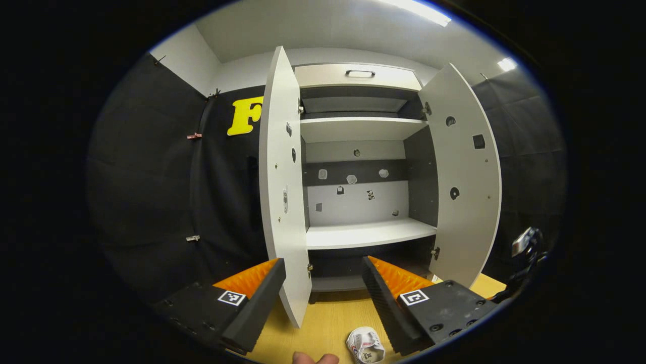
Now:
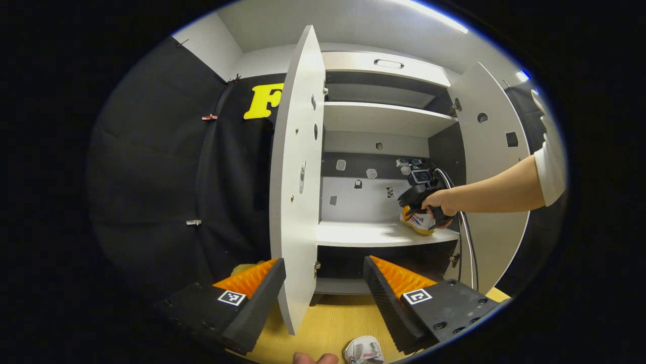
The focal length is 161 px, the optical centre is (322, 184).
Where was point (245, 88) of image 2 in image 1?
[226, 103]
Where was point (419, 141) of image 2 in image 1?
[394, 144]
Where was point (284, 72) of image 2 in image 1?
[262, 85]
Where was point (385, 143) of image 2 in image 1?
[362, 149]
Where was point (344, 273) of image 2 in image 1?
[337, 271]
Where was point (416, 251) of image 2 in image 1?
[399, 247]
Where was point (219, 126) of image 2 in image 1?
[204, 143]
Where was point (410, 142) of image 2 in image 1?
[386, 146]
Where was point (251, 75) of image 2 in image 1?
[230, 88]
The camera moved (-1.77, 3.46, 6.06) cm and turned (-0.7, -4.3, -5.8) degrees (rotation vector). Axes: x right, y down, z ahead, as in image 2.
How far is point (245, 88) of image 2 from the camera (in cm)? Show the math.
Same point in image 1: (226, 103)
Lens distortion: too large to triangulate
Depth ≈ 83.7 cm
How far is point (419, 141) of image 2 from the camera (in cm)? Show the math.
Same point in image 1: (394, 144)
Lens distortion: too large to triangulate
Depth ≈ 64.3 cm
